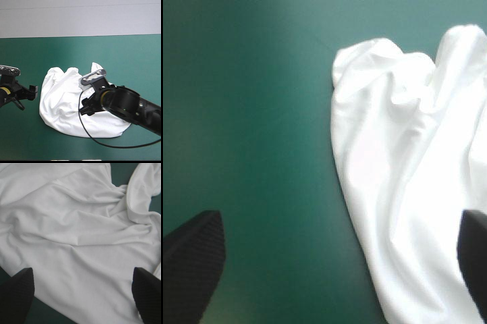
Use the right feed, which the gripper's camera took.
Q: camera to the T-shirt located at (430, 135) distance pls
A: 33.5 centimetres.
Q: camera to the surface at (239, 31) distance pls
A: 40.9 centimetres.
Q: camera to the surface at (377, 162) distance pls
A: 33.0 centimetres.
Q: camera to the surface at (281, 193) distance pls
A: 32.7 centimetres.
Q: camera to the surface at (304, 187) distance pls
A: 32.7 centimetres.
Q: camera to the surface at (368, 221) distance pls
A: 30.2 centimetres.
